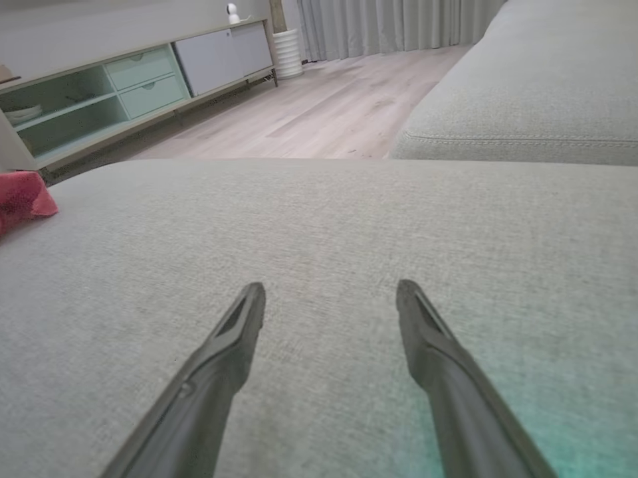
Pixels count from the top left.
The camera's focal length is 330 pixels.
Operator: Work out how far the point at (219,379) is from the point at (306,382). I need it in millimeters.
Robot: It's about 42 millimetres.
Operator: Work out how far the point at (550,304) is from the point at (120,401). I need it in millimeters.
Robot: It's about 158 millimetres.
Operator: Work out how far the point at (158,68) is from the point at (139,128). I need it in millimeters.
Robot: It's about 380 millimetres.
Operator: How far back from the lens is the point at (306,382)? I need it in millimeters.
Robot: Maybe 105 millimetres.
Operator: What's the z-distance of the point at (379,40) from the camera? I need it in millimeters.
Robot: About 3358 millimetres from the camera.
Operator: Distance from camera to the point at (219,379): does it exceed 60 millimetres? Yes or no?
Robot: Yes
